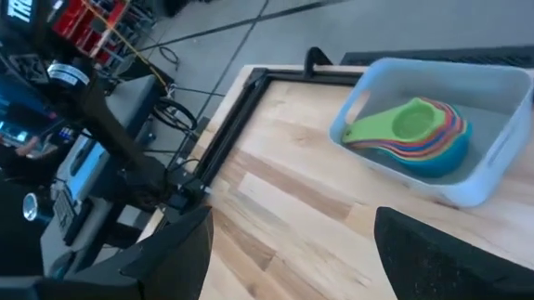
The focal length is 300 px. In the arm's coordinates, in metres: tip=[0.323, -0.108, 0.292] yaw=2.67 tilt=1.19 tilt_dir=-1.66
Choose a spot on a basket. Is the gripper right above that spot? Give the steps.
Basket: at (487, 167)
Spot straight below the gripper: below the image
Gap right in the image ≈ 0.060 m
Gap up in the image ≈ 0.132 m
Image right, in the arm's axes = (cos(yaw), sin(yaw)) = (cos(2.67), sin(2.67)) = (-0.891, 0.454)
Image up, in the arm's axes = (-sin(yaw), cos(yaw)) = (-0.454, -0.891)
Move = gap right × image right + gap up × image up = 0.060 × (-0.891, 0.454) + 0.132 × (-0.454, -0.891) = (-0.113, -0.090) m
New position = tip + move = (0.323, -0.108) + (-0.113, -0.090) = (0.210, -0.198) m
Distance to move = √((-0.113)² + (-0.090)²) = 0.144 m
Lined up (within 0.02 m)? 0.144 ≥ 0.02, so no
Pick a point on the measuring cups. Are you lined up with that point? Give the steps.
Measuring cups: at (414, 132)
Spot straight below the gripper: below the image
Gap right in the image ≈ 0.015 m
Gap up in the image ≈ 0.200 m
Image right, in the arm's axes = (cos(yaw), sin(yaw)) = (cos(2.67), sin(2.67)) = (-0.891, 0.454)
Image up, in the arm's axes = (-sin(yaw), cos(yaw)) = (-0.454, -0.891)
Move = gap right × image right + gap up × image up = 0.015 × (-0.891, 0.454) + 0.200 × (-0.454, -0.891) = (-0.104, -0.171) m
New position = tip + move = (0.323, -0.108) + (-0.104, -0.171) = (0.219, -0.279) m
Distance to move = √((-0.104)² + (-0.171)²) = 0.200 m
Lined up (within 0.02 m)? 0.200 ≥ 0.02, so no
